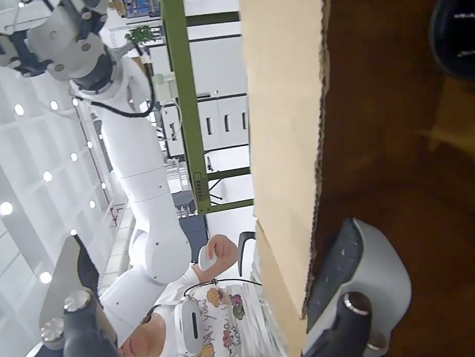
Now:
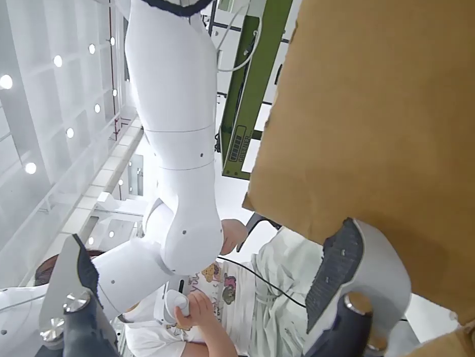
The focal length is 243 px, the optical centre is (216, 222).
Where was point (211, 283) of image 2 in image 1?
[219, 308]
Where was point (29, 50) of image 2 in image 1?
[20, 175]
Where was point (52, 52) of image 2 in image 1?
[40, 170]
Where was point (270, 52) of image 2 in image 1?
[194, 114]
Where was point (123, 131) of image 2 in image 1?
[120, 216]
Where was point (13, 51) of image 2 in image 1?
[6, 180]
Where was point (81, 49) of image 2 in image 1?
[64, 160]
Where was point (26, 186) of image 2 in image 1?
[44, 295]
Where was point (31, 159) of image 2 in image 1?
[44, 269]
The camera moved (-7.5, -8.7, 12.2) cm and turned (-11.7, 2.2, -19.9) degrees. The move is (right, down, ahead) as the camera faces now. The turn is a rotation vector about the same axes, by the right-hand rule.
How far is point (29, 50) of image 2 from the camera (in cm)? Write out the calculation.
Match in image 1: (20, 175)
Lens distortion: too large to triangulate
Depth by eye ≈ 397.2 cm
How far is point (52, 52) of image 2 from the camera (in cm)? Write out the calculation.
Match in image 1: (40, 170)
Lens distortion: too large to triangulate
Depth by eye ≈ 442.6 cm
